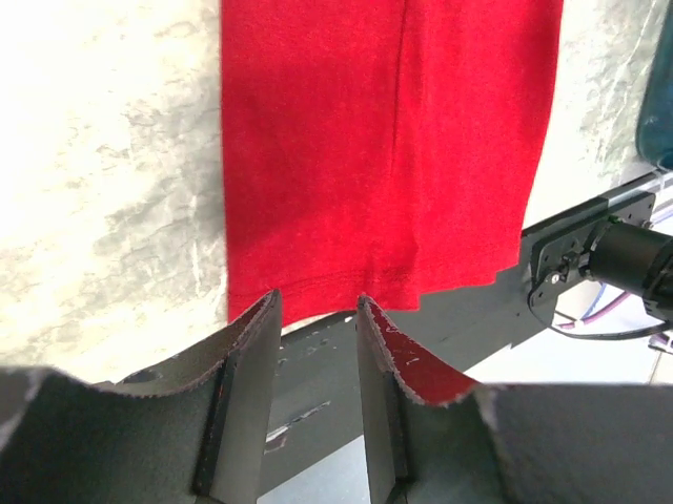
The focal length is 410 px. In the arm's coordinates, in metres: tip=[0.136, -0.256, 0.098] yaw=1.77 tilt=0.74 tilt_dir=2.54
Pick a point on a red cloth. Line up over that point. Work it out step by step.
Red cloth: at (384, 121)
Where the gripper would land: (234, 234)
Error right in the picture ~ 0.093 m
Error up in the picture ~ 0.055 m
Picture right, in the arm's axes = (cos(yaw), sin(yaw)) = (cos(1.77), sin(1.77)) = (-0.198, 0.980)
Picture up, in the arm's axes = (-sin(yaw), cos(yaw)) = (-0.980, -0.198)
Move = error right * picture right + error up * picture up = 0.093 * (-0.198, 0.980) + 0.055 * (-0.980, -0.198) = (-0.072, 0.080) m
Target = tip + move = (0.136, -0.256) + (-0.072, 0.080) = (0.064, -0.176) m
Distance to move = sqrt((-0.072)**2 + 0.080**2) = 0.108 m
Lined up before moving (within 0.02 m)? 0.108 >= 0.02, so no
